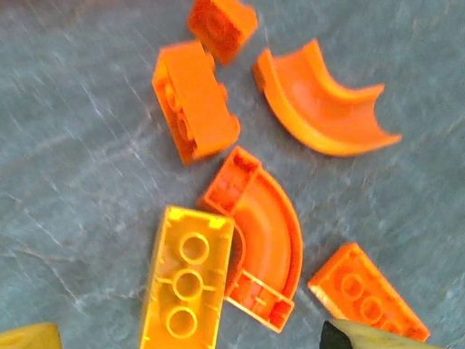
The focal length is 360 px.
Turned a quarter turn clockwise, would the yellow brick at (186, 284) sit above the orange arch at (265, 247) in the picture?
Yes

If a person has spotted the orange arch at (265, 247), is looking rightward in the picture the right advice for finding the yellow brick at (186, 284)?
No

